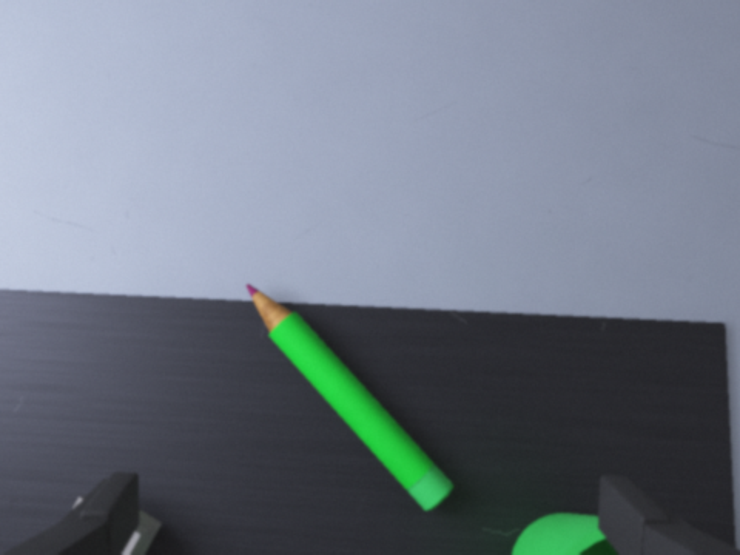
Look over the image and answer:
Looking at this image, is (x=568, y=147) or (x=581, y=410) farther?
(x=568, y=147)

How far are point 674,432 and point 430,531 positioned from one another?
116 mm

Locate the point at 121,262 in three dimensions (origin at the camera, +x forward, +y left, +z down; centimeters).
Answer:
(33.5, 12.1, -0.7)

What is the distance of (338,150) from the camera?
1.132 ft

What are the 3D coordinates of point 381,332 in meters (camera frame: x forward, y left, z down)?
(0.326, -0.005, 0.025)

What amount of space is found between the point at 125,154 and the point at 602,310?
0.241m

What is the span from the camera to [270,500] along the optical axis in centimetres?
31.3

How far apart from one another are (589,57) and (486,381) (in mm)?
168

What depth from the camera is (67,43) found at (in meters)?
0.356

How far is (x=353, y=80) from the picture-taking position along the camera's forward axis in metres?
0.352

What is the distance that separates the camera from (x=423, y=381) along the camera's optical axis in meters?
0.322

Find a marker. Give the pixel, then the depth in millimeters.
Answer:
[353,403], 305 millimeters

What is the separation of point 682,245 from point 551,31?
122mm

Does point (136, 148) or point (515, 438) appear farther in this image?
point (136, 148)

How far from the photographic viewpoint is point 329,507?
31.2 centimetres

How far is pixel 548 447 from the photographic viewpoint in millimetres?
317

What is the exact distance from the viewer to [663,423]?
0.319 meters
